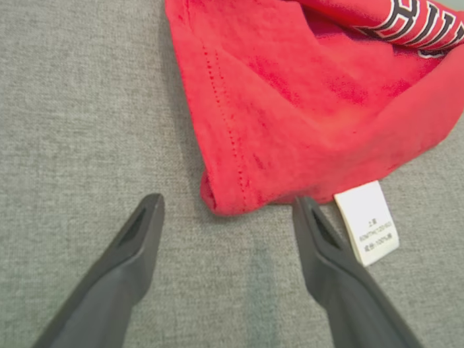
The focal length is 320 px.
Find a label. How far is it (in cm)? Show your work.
Pixel: (371, 230)
Edge pixels: (355, 188), (381, 257)
Size in the image = √((381 - 355)² + (257 - 188)²) = 74 px
Real size ≈ 3.1 cm
Distance = focal length · real size / size in the image = 320 · 3.1 / 74 = 13.4 cm
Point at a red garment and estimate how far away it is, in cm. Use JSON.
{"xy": [322, 101], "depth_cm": 15.4}
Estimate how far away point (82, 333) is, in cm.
6.2
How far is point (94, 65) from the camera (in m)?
0.133
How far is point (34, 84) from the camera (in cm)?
12.0
